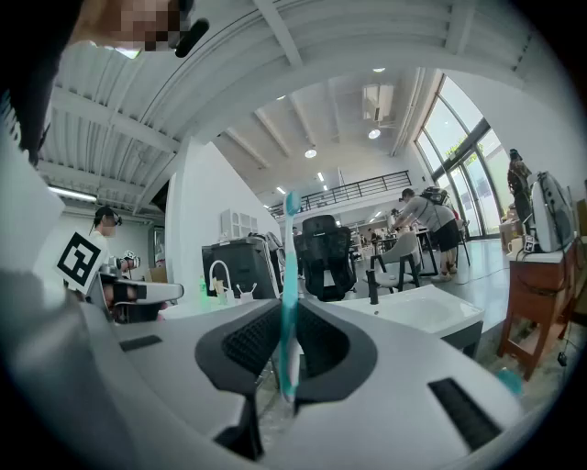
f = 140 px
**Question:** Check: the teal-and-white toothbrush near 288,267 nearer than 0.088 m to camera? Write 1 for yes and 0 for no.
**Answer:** 0

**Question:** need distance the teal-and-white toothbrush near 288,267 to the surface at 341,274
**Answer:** It's about 1.27 m.

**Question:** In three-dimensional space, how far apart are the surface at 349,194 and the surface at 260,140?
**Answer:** ~4.36 m

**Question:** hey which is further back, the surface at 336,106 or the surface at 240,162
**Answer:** The surface at 240,162 is the more distant one.

